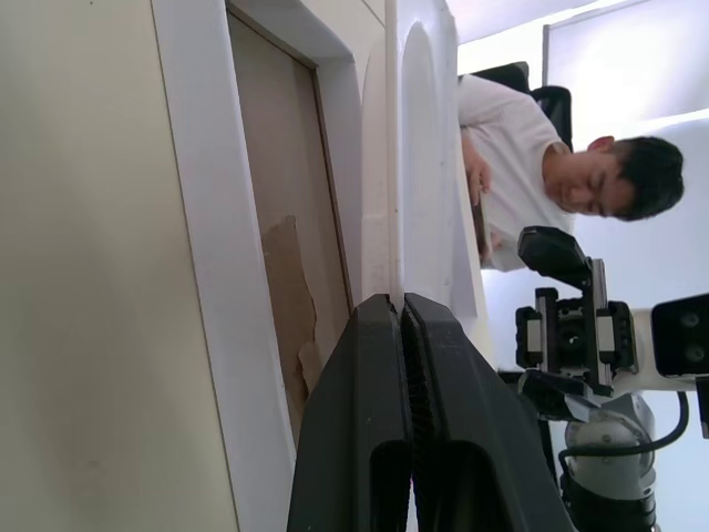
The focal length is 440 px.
Q: Has point (429, 327) got more than 20 cm of space between it and the camera?
A: No.
Q: Which one is more in the foreground, point (517, 174) or point (564, 310)? Tell me briefly.
A: Point (517, 174) and point (564, 310) differ in depth, and the closer of them is point (564, 310).
Q: What's the range from the camera to point (226, 292)? Tell me briefly.
A: Relative to the camera, point (226, 292) sits at a depth of 14.8 cm.
Q: What distance separates point (619, 315) from point (429, 327)? Tell me briefly.
A: Taking depth into account, point (619, 315) and point (429, 327) are 21.2 cm apart.
